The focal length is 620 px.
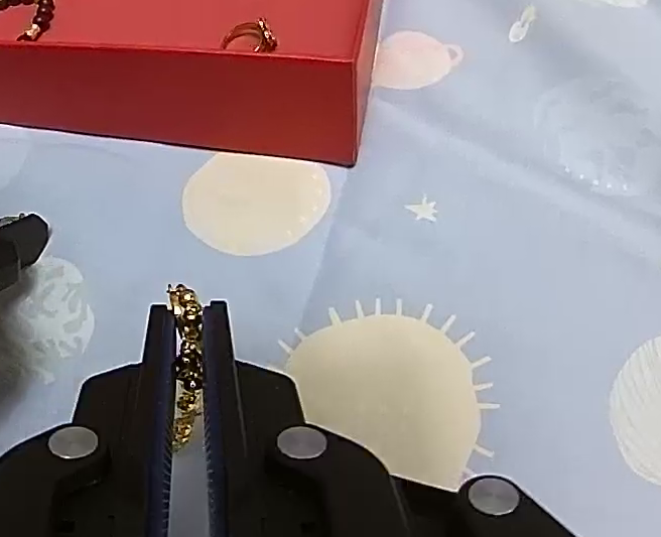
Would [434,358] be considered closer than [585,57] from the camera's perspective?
Yes

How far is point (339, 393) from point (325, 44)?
5.78 inches

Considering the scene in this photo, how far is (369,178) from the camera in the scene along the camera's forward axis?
21.6 centimetres

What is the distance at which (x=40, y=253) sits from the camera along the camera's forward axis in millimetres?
204

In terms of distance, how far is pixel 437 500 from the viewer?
0.255ft

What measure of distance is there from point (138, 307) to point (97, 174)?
6.0 cm

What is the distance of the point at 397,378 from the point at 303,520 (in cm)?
11.3

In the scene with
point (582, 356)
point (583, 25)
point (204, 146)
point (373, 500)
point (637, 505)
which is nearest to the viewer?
point (373, 500)

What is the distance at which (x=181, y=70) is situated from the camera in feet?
0.62

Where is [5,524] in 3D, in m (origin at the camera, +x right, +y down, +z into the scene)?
(-0.034, 0.030, 0.058)

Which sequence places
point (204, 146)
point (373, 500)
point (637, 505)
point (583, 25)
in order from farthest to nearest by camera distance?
point (583, 25) > point (204, 146) > point (637, 505) > point (373, 500)

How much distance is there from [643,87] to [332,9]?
0.14 meters

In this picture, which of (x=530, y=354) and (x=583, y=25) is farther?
(x=583, y=25)

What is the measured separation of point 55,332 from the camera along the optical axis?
7.51 inches

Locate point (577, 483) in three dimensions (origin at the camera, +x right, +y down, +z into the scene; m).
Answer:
(0.075, 0.064, 0.166)

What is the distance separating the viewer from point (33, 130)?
23.2 cm

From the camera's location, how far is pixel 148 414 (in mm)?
86

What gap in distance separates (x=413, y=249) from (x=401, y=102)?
6.4cm

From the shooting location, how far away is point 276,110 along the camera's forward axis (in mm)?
198

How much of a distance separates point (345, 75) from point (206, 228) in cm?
7.1

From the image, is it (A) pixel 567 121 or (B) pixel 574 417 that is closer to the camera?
(B) pixel 574 417

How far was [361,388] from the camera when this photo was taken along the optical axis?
0.18 metres

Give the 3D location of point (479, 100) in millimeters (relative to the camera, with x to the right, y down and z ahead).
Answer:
(59, -62, 230)
